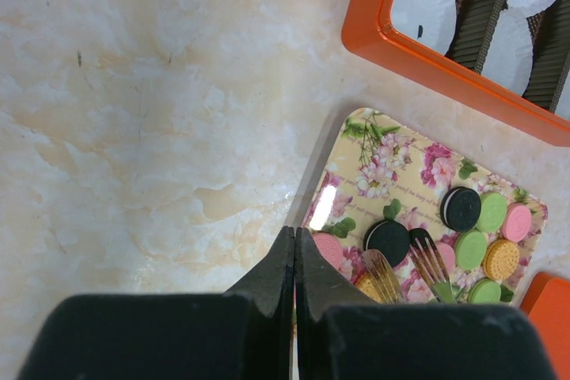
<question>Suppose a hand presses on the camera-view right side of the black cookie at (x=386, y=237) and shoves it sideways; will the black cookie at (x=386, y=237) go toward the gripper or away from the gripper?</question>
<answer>Toward the gripper.</answer>
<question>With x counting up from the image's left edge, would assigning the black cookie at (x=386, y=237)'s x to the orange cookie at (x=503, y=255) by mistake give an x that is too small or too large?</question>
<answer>Too small.</answer>
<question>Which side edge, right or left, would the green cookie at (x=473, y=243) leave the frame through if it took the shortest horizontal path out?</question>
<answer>Right.</answer>
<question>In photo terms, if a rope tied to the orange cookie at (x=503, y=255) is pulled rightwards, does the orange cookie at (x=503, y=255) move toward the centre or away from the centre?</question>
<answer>Away from the centre.</answer>
